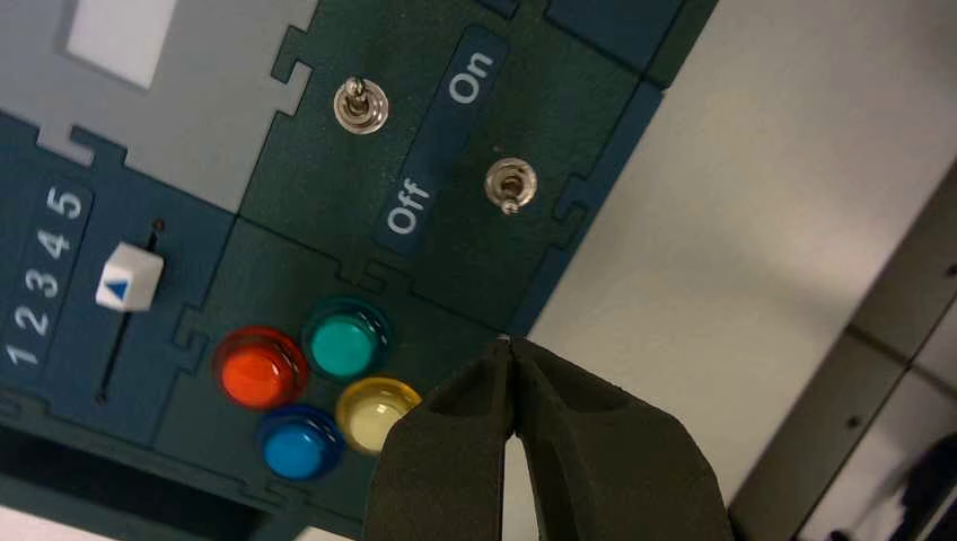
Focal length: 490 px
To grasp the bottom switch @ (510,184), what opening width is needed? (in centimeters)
It's about 2 centimeters across.
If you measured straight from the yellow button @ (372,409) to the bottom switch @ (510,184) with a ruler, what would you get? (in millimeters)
I get 95 millimeters.
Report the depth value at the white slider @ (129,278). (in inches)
I'd say 6 inches.
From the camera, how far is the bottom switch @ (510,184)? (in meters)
0.16 meters, roughly.
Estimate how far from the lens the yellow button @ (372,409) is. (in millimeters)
179 millimeters from the camera.
